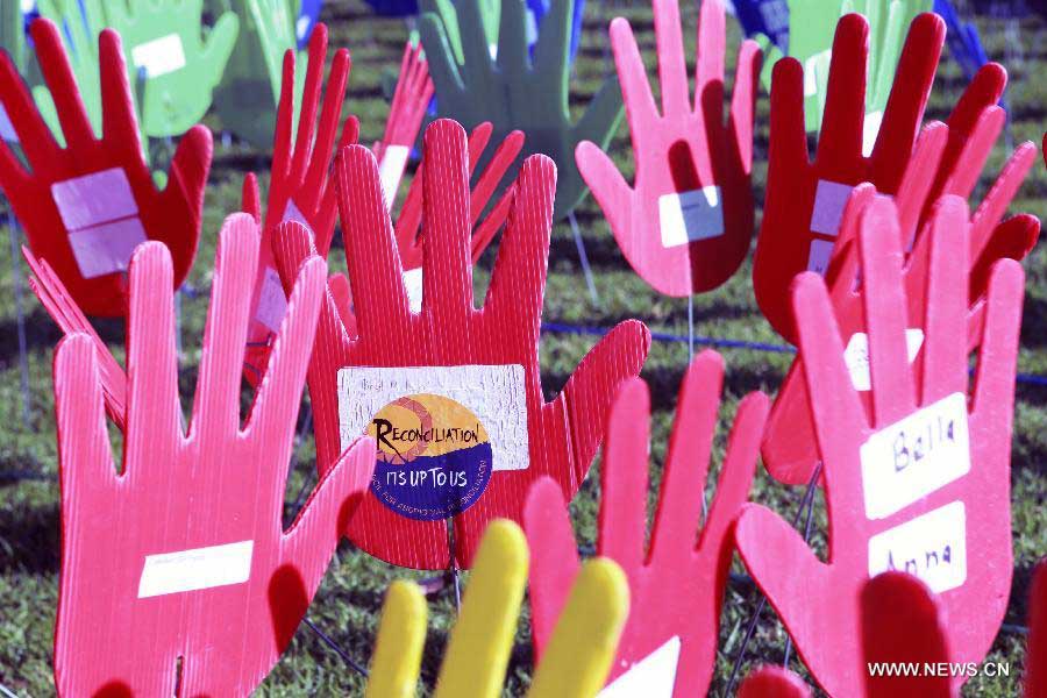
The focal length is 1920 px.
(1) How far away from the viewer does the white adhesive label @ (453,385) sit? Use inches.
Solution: roughly 47.8 inches
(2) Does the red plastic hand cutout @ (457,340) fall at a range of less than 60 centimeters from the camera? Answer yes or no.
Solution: no
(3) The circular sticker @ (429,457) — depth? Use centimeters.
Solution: roughly 121.0 centimeters
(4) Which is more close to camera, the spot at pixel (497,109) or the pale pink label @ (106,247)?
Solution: the pale pink label @ (106,247)
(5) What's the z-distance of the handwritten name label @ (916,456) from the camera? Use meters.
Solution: roughly 1.089 meters
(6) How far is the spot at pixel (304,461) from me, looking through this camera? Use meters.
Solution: roughly 2.293 meters
